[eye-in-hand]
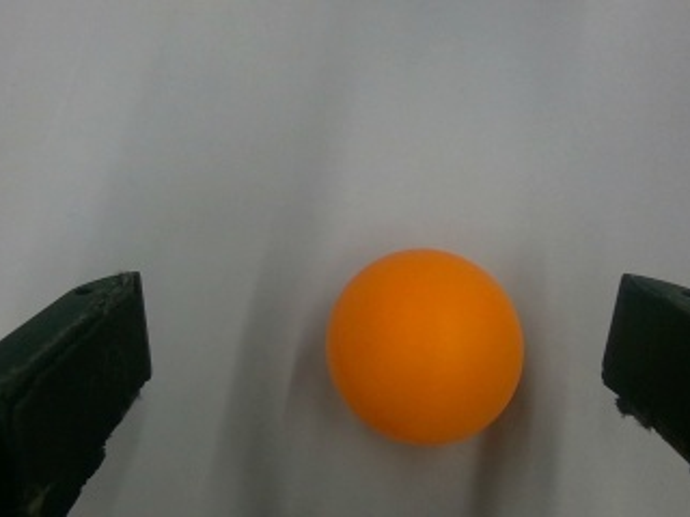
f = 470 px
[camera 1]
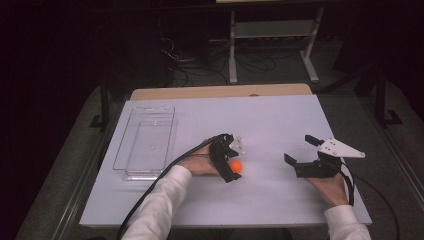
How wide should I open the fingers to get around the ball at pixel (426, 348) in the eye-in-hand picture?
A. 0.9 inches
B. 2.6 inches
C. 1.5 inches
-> C.
